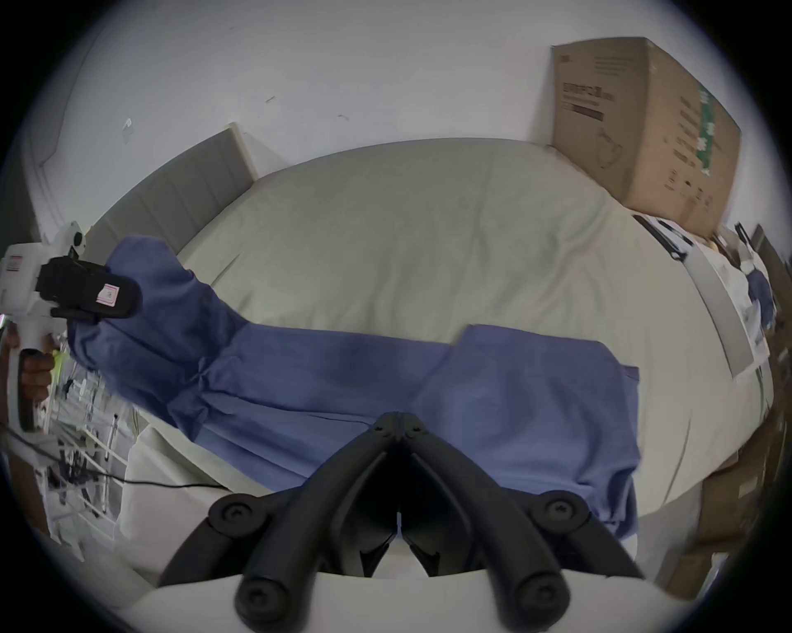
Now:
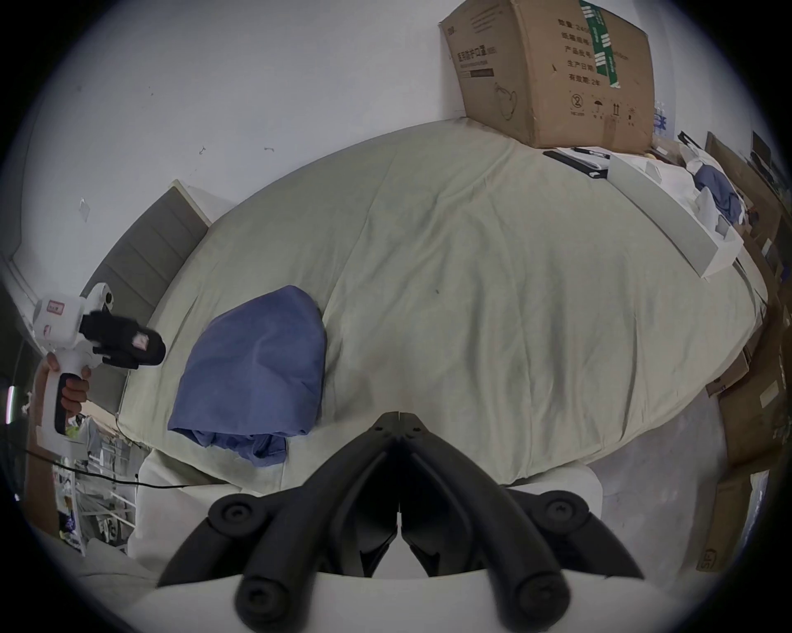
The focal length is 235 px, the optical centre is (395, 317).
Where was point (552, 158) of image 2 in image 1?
[642, 225]
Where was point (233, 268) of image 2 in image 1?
[292, 235]
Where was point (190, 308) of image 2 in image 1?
[227, 266]
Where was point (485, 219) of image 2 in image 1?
[598, 278]
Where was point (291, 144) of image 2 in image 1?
[368, 119]
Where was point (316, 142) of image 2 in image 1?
[395, 125]
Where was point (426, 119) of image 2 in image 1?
[512, 136]
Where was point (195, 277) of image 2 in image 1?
[237, 230]
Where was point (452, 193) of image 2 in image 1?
[564, 236]
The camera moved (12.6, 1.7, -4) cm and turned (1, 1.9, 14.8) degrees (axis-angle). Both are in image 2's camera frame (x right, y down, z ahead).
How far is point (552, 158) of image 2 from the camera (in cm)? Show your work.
Same point in image 1: (642, 225)
Lens distortion: too large to triangulate
Depth ≈ 36.8 cm
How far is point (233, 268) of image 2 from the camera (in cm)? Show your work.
Same point in image 1: (292, 235)
Lens distortion: too large to triangulate
Depth ≈ 46.3 cm
